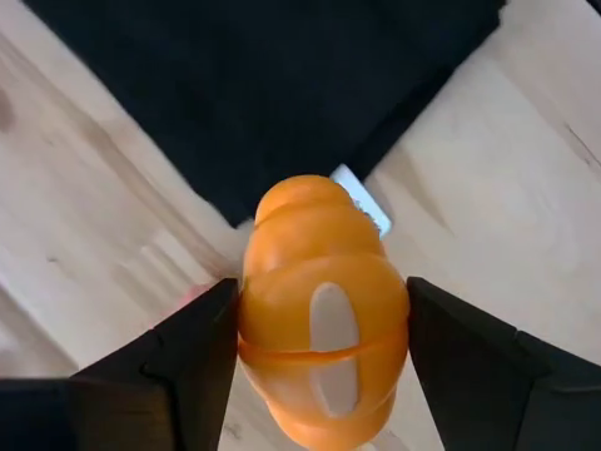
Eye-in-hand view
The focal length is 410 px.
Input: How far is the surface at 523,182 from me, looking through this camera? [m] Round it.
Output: About 0.21 meters
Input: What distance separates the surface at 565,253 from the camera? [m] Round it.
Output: About 0.21 meters
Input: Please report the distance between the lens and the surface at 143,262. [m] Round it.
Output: About 0.21 meters
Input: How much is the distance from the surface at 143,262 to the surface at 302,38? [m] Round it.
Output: About 0.14 meters
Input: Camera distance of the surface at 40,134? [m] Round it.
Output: About 0.21 meters
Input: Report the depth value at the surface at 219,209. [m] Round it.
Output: About 0.20 meters
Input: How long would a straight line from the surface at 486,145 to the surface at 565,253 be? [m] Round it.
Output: About 0.07 meters
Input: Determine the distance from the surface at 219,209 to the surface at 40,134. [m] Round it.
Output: About 0.10 meters
